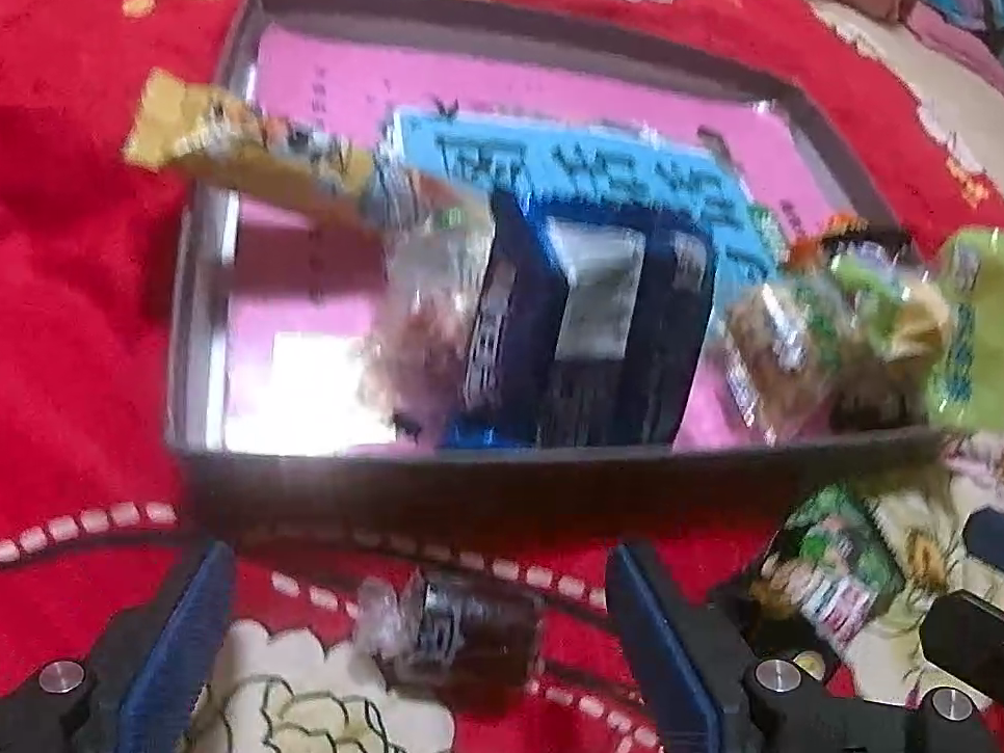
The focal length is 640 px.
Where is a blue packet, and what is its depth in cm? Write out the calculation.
Location: (592, 316)
Edge pixels: (567, 445), (611, 203)
Apparent size = sqrt((611 - 567)^2 + (445 - 203)^2) = 246 px
True size: about 5.7 cm
Depth = focal length * true size / apparent size = 640 * 5.7 / 246 = 14.8 cm
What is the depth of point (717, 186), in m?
0.267
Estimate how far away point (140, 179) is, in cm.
19.6
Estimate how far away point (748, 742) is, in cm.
6.4
